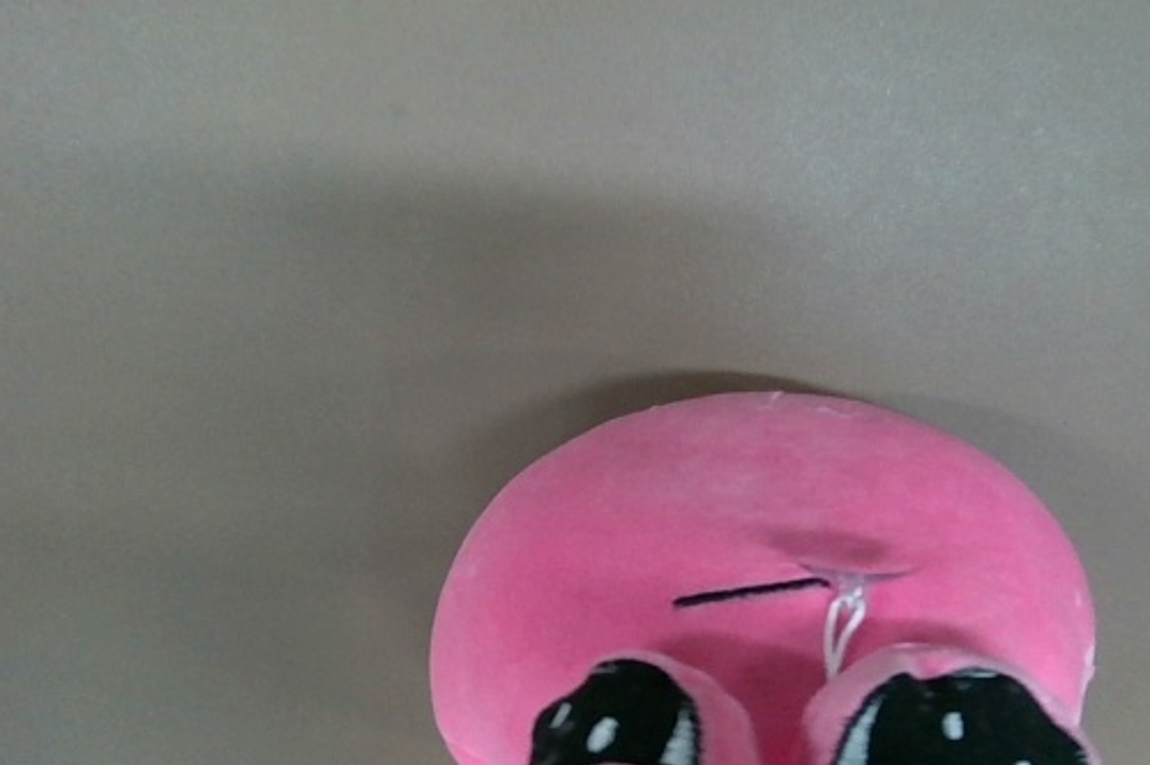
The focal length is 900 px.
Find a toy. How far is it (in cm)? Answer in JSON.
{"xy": [734, 595], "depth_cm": 20.0}
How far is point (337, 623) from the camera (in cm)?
33.6
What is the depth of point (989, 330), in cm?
28.9
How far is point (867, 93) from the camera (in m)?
0.267
